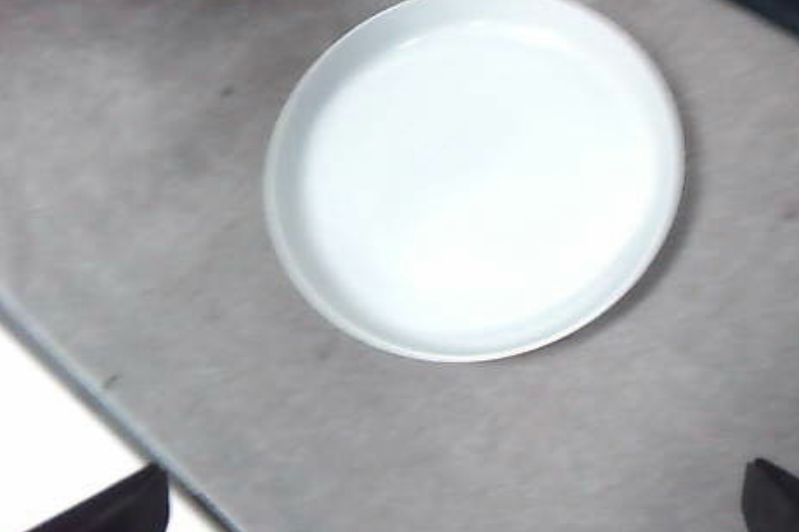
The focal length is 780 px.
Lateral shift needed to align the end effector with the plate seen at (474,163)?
Right 8 mm.
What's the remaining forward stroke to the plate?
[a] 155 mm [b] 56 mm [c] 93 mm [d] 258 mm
d
